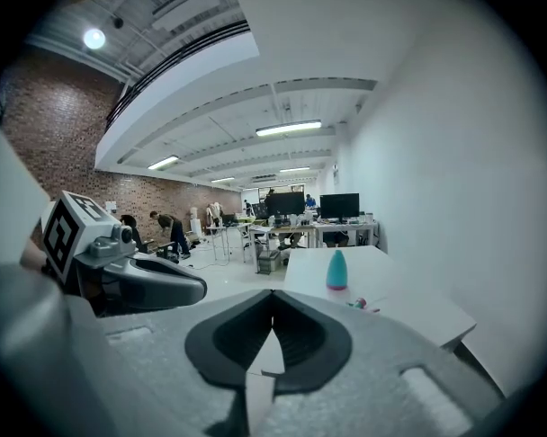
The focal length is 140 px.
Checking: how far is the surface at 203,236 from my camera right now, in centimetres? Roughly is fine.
Somewhere near 494cm.
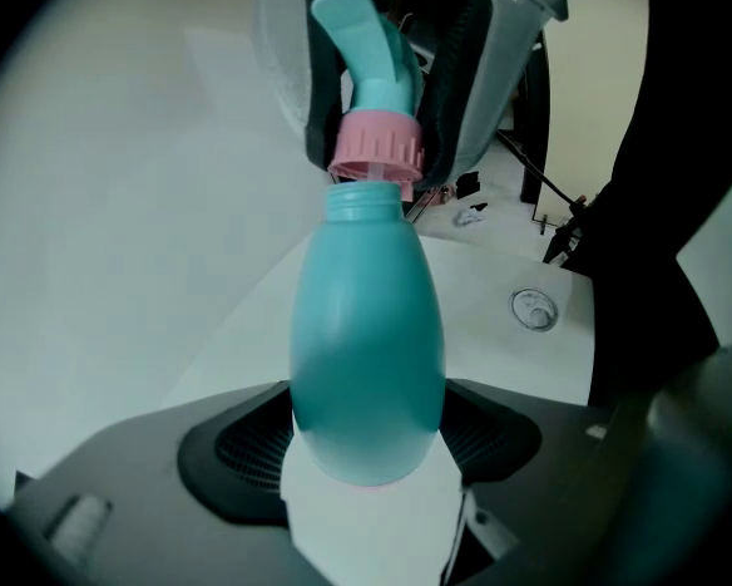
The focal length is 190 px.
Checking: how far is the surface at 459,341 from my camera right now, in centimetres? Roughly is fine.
Somewhere near 20cm.
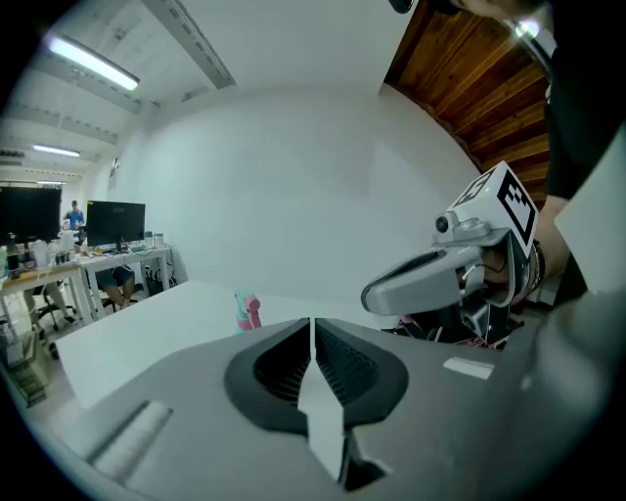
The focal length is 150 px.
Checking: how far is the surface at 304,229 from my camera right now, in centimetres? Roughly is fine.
Somewhere near 120cm.
